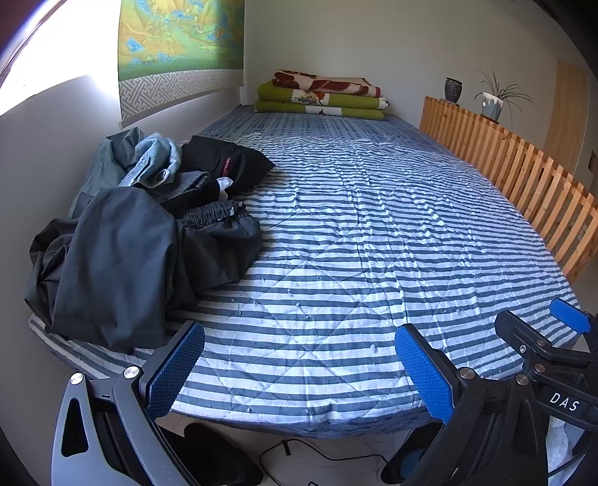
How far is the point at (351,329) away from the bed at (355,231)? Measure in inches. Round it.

8

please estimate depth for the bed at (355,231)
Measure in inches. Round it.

18

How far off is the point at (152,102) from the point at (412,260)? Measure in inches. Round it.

37

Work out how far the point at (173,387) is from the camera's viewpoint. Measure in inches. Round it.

3

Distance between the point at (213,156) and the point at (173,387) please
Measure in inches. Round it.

21

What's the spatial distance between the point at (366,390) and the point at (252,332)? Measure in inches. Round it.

6

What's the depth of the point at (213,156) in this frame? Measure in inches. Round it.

19

